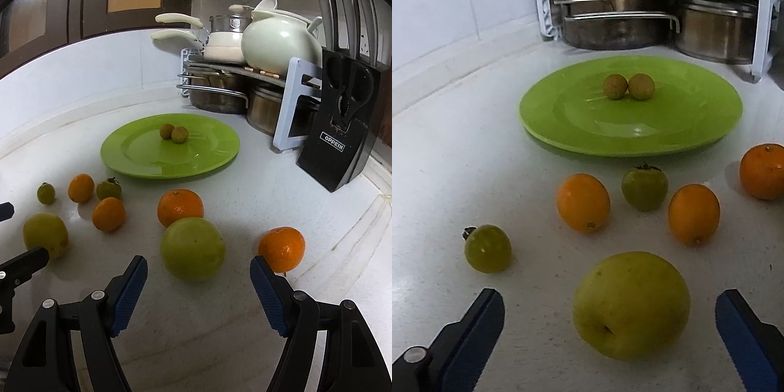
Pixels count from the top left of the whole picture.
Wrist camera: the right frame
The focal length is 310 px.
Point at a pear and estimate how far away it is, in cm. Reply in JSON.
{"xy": [631, 305], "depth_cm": 11.0}
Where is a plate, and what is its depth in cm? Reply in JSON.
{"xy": [694, 122], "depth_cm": 26.4}
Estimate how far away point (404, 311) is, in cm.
15.5
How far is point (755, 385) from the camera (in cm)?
6.9
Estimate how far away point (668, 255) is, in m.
0.177
